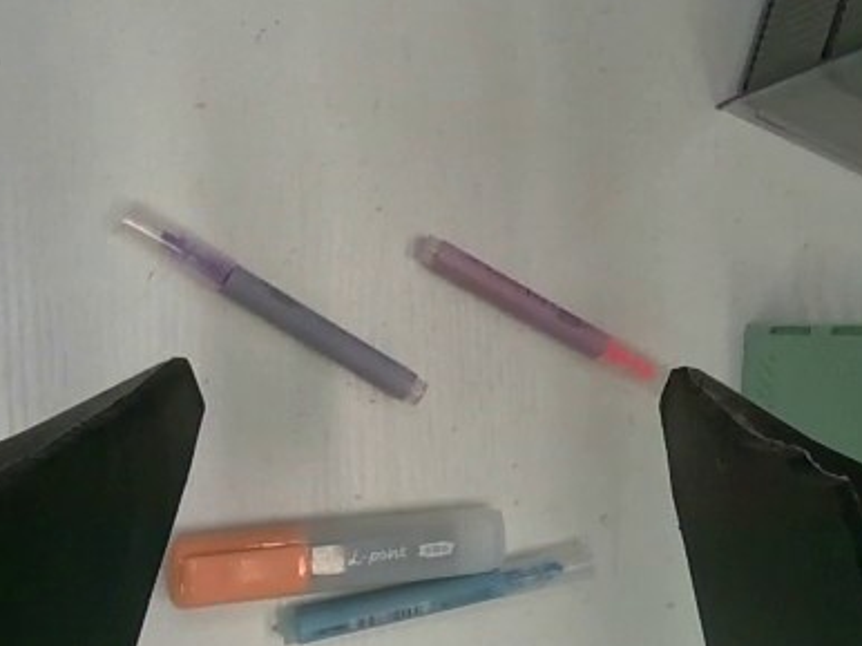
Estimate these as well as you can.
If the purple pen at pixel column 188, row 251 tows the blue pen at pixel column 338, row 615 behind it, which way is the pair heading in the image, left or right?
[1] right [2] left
[2]
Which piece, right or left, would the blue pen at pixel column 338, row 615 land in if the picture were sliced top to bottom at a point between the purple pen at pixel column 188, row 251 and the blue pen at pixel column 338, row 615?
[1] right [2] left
[1]
